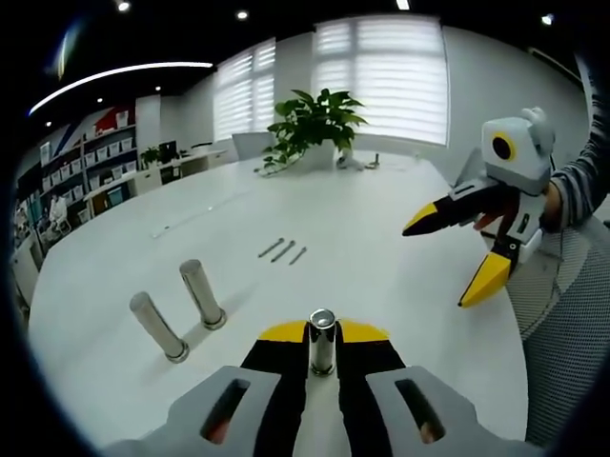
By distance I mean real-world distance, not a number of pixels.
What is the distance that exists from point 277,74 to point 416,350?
3481mm

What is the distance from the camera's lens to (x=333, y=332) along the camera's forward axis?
0.337 ft

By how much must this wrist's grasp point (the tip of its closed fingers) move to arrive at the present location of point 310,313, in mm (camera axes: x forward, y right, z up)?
(61, -12, -16)

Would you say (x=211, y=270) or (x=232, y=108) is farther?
(x=232, y=108)

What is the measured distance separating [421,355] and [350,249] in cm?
17.0

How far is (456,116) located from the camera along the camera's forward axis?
5.170ft

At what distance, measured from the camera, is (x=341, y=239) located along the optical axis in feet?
0.98

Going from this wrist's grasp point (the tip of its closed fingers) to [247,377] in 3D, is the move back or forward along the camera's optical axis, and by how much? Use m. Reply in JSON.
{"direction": "back", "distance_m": 0.063}

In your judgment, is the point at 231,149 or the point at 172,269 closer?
the point at 172,269

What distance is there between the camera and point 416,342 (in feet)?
0.46

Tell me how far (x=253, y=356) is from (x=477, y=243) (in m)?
0.38

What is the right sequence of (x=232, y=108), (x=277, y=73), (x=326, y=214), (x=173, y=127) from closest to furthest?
(x=326, y=214) → (x=277, y=73) → (x=232, y=108) → (x=173, y=127)

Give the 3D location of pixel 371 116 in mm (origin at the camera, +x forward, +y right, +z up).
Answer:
(2110, 633, 1416)

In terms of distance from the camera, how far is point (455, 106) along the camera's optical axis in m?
1.52

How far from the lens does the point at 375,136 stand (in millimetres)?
2188

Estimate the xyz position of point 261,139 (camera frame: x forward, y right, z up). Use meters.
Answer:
(1.329, -0.420, 0.687)

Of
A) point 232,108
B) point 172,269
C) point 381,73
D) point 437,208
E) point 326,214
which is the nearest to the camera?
point 437,208

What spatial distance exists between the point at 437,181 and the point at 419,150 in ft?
5.17

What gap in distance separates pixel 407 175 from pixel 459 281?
2.239ft

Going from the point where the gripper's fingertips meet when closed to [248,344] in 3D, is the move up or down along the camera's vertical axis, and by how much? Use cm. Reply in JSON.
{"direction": "down", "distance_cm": 3.3}

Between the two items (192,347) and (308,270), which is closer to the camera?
(192,347)

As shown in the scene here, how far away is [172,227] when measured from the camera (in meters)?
0.34

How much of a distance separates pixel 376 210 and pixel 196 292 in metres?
0.35

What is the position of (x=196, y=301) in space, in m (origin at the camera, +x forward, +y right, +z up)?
(0.138, -0.100, -0.056)

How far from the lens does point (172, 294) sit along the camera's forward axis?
0.18 m

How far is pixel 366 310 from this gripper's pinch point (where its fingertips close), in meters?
0.08

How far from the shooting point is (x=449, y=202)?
0.18 m
